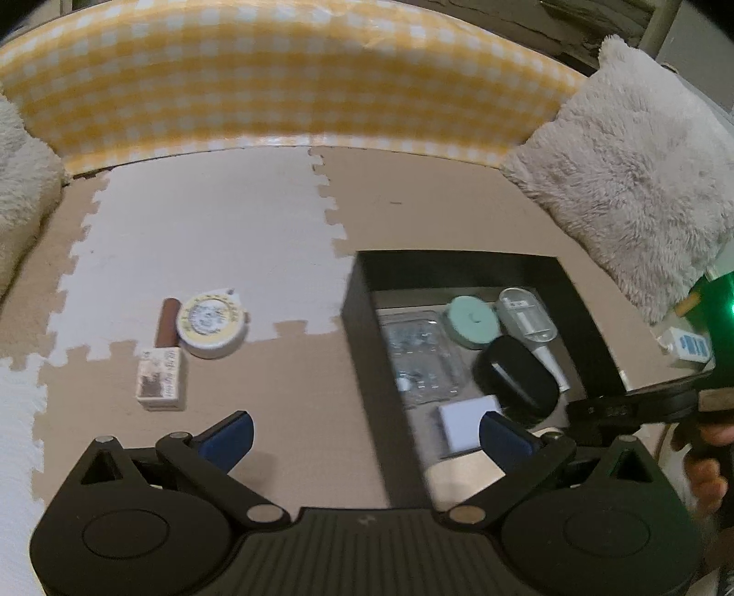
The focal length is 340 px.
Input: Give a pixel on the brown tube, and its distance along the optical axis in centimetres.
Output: (168, 323), 22.6 cm
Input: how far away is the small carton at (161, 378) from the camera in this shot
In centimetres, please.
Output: approx. 19.9 cm
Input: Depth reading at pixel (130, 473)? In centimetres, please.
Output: approx. 6.6 cm
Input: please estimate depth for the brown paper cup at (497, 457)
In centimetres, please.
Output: not in this picture
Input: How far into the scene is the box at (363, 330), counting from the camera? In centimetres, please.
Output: approx. 22.6 cm
